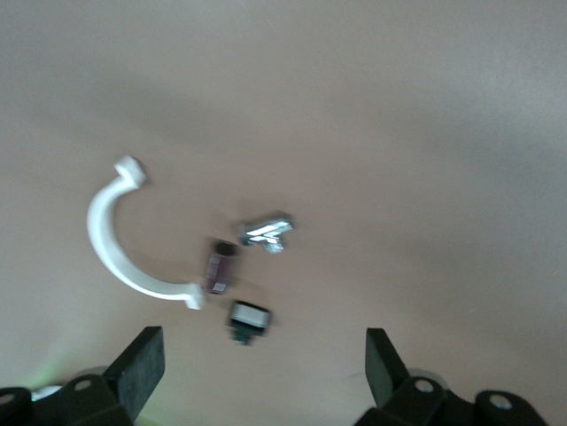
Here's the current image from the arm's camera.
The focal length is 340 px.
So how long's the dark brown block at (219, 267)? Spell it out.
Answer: six centimetres
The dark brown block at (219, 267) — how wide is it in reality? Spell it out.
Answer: three centimetres
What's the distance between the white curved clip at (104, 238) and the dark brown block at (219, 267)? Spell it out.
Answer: fifteen centimetres
